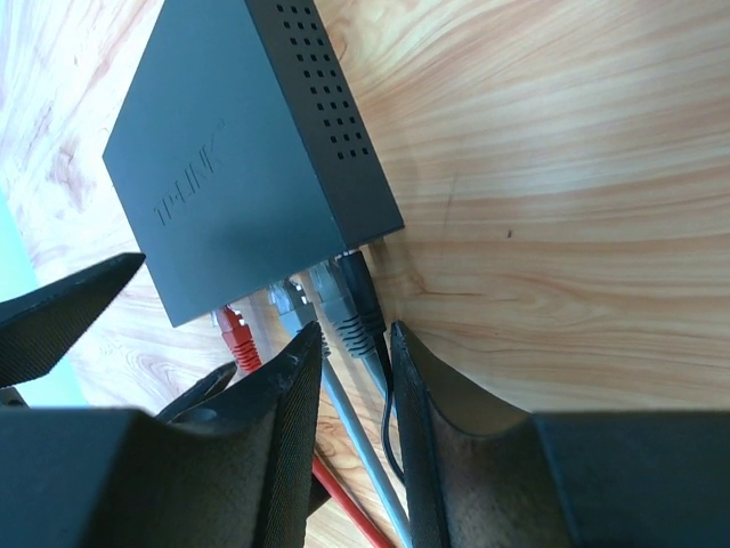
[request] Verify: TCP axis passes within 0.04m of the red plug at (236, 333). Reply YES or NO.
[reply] NO
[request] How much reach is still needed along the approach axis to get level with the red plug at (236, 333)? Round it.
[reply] 3cm
